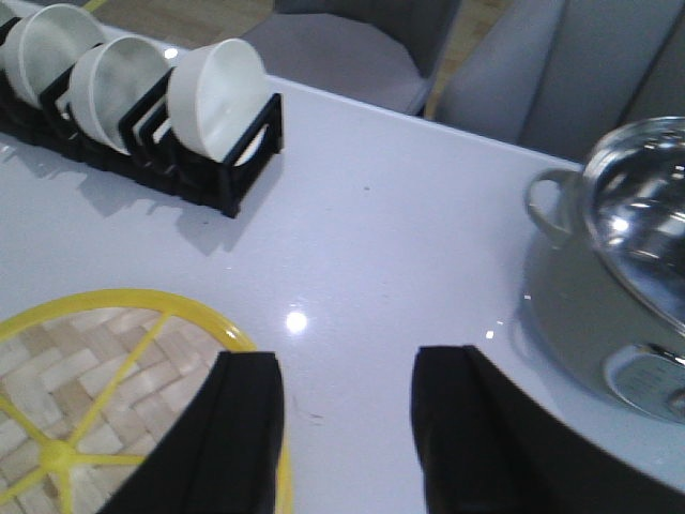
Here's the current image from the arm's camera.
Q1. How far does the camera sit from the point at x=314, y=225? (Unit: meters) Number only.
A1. 0.558

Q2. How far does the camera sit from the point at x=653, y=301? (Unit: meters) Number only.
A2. 0.362

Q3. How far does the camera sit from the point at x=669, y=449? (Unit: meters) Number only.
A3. 0.448

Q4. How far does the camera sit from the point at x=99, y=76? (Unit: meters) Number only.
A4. 0.515

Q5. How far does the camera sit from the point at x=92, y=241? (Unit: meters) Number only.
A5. 0.529

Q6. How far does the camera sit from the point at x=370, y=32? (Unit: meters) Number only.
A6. 1.243

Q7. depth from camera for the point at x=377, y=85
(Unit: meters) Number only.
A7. 1.137

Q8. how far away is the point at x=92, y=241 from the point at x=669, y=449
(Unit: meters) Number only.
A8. 0.559

